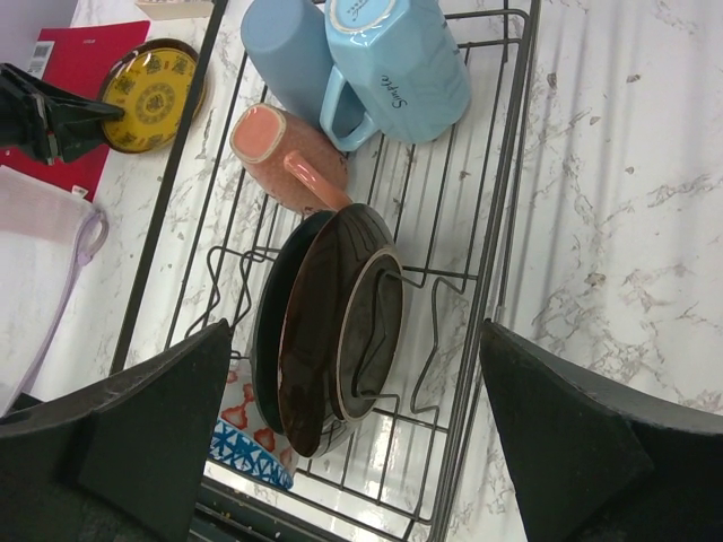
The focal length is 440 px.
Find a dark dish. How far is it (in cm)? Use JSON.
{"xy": [340, 254], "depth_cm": 23.7}
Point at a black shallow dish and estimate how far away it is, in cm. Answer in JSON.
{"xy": [279, 282], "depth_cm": 24.0}
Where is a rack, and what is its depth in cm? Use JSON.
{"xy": [435, 191], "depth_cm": 36.6}
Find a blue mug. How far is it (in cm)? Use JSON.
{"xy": [395, 51], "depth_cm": 26.8}
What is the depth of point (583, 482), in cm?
8.2
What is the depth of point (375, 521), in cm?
33.1
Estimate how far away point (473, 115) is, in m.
0.366
